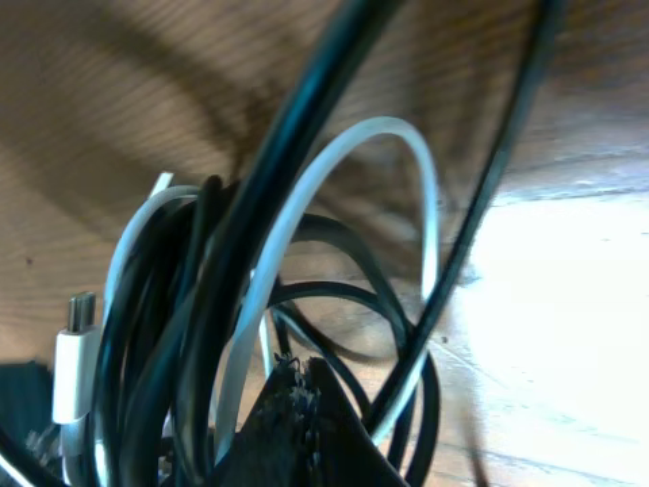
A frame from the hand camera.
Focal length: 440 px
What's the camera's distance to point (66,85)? 17.5 centimetres
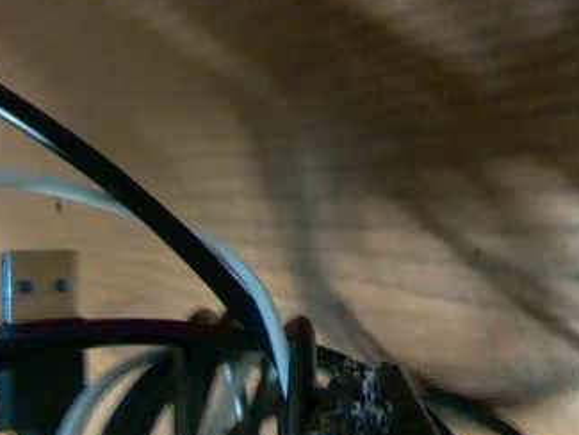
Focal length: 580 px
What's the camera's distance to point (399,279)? 13.6 centimetres
